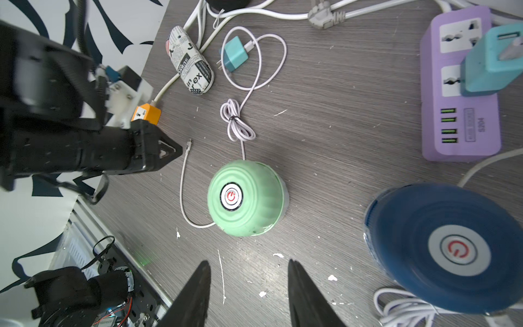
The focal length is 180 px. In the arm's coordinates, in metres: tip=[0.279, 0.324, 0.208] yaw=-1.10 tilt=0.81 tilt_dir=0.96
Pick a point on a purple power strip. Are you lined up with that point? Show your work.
Purple power strip: pixel (460, 120)
Going straight down, the gripper lands at: (312, 232)
Error right in the image ≈ 0.161 m
Error up in the image ≈ 0.114 m
Image right, in the arm's axes = (cos(yaw), sin(yaw)) = (cos(-1.10), sin(-1.10)) = (0.454, -0.891)
Image up, in the arm's axes = (-sin(yaw), cos(yaw)) = (0.891, 0.454)
Move = error right · image right + error up · image up = 0.161 · (0.454, -0.891) + 0.114 · (0.891, 0.454) = (0.175, -0.092) m
New position = tip + move = (0.279, 0.324) + (0.175, -0.092) = (0.454, 0.232) m
Distance to move = √(0.175² + (-0.092)²) = 0.198 m
Lined up (within 0.02 m)? 0.198 ≥ 0.02, so no
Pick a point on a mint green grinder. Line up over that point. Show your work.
Mint green grinder: pixel (248, 194)
Going straight down, the gripper lands at: (312, 232)
Error right in the image ≈ -0.044 m
Error up in the image ≈ 0.043 m
Image right, in the arm's axes = (cos(yaw), sin(yaw)) = (cos(-1.10), sin(-1.10)) = (0.454, -0.891)
Image up, in the arm's axes = (-sin(yaw), cos(yaw)) = (0.891, 0.454)
Move = error right · image right + error up · image up = -0.044 · (0.454, -0.891) + 0.043 · (0.891, 0.454) = (0.018, 0.059) m
New position = tip + move = (0.279, 0.324) + (0.018, 0.059) = (0.297, 0.383) m
Distance to move = √(0.018² + 0.059²) = 0.062 m
Already lined up (within 0.02 m)? 0.062 ≥ 0.02, so no
